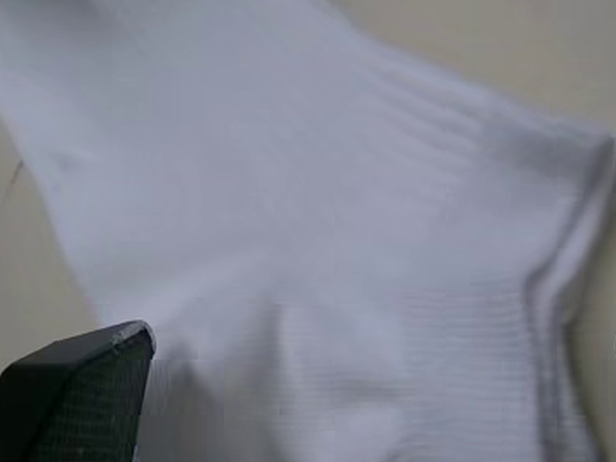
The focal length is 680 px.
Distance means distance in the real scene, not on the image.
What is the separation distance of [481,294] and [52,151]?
0.11 metres

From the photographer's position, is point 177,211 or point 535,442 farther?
point 177,211

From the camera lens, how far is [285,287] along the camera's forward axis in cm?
12.1

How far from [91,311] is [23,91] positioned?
73 mm

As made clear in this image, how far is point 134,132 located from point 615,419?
0.12 meters

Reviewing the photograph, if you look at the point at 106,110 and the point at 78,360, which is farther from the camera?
the point at 106,110

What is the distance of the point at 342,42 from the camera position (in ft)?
0.49

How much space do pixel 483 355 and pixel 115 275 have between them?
77 mm

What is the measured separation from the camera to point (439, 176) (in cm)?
11.9

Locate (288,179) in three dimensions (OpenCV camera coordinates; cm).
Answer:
(-0.4, -1.0, 13.6)

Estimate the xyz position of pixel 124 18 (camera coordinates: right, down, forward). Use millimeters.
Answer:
(-48, -56, 182)

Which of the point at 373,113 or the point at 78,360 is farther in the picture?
the point at 373,113

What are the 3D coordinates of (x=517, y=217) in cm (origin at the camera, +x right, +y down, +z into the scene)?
(3.4, -0.2, 10.8)

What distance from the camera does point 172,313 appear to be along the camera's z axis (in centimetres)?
12.3

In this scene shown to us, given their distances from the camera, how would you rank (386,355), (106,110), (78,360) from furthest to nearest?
(106,110) > (386,355) > (78,360)

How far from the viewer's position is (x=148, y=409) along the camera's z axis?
0.11m

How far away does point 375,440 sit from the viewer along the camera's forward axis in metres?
0.10

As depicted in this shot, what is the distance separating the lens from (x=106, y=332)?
92mm

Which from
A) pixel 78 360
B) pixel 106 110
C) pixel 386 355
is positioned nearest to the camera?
pixel 78 360

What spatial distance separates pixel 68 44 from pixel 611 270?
0.481ft

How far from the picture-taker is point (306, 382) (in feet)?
0.36

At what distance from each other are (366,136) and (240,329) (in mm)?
45

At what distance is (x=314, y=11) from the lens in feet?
0.52
